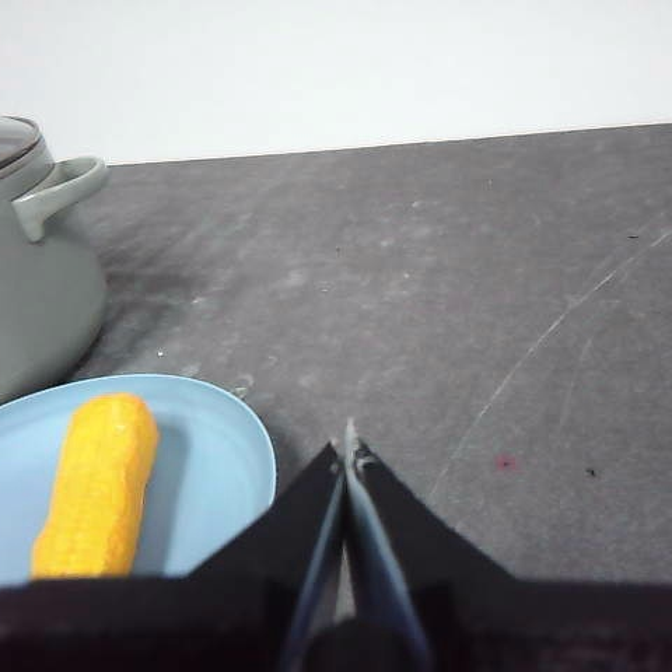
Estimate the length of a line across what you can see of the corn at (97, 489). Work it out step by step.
Physical size ≈ 3.9 cm
Edges: (54, 480), (145, 500)
Size in the image = √((145 − 54)² + (500 − 480)²) = 93 px
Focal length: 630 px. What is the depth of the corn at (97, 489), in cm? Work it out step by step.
Depth = focal length × physical size / size in the image = 630 × 3.9 / 93 = 26.4 cm
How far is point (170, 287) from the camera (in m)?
0.503
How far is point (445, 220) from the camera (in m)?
0.541
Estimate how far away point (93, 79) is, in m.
0.773
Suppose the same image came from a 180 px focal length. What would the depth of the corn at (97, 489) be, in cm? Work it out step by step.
Depth = focal length × physical size / size in the image = 180 × 3.9 / 93 = 7.5 cm
